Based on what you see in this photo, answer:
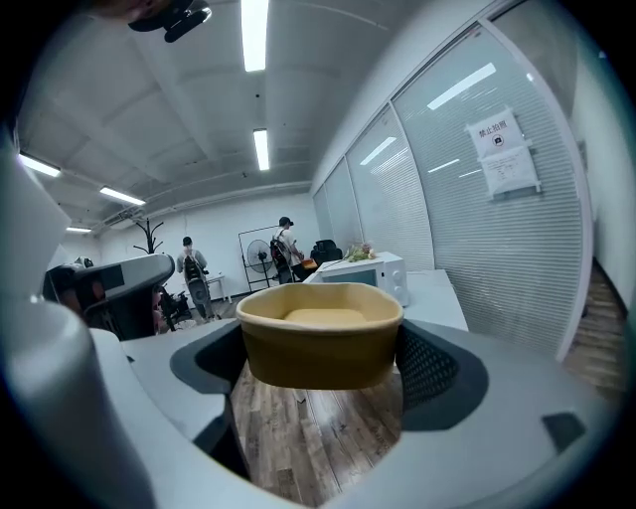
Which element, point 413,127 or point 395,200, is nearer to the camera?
point 413,127

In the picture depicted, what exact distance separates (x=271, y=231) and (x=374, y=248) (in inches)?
133.68

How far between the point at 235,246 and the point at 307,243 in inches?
93.52

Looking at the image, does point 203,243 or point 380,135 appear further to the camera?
point 203,243

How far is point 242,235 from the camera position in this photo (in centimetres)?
442.3

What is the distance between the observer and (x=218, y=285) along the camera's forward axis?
169.87 inches

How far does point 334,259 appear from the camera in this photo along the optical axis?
2524 millimetres

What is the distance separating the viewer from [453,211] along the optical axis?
0.962 meters

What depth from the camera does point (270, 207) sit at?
471.6 cm

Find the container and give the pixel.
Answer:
[321, 342]

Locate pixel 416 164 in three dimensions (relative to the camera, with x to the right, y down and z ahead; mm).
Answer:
(931, -827, 1161)

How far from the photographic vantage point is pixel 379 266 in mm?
804

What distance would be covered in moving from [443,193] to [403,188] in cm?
46.4

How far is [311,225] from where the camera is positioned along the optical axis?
16.382 ft

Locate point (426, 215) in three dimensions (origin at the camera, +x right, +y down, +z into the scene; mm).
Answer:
(1024, -344, 1226)

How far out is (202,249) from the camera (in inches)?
165.54

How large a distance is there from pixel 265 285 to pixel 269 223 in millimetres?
2039
